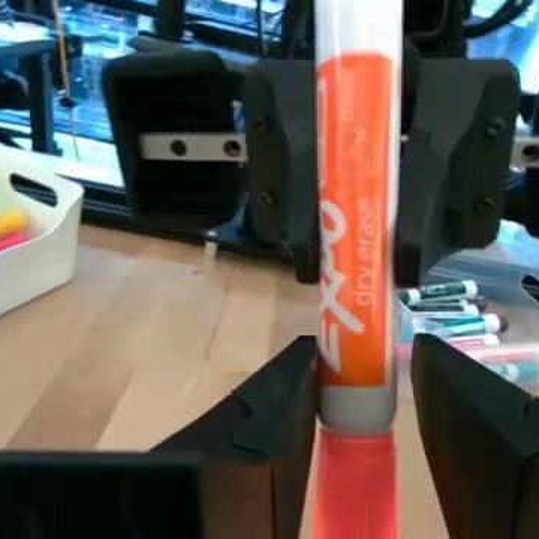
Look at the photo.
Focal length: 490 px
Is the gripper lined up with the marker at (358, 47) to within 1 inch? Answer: no
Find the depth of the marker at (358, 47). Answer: 3.6 inches
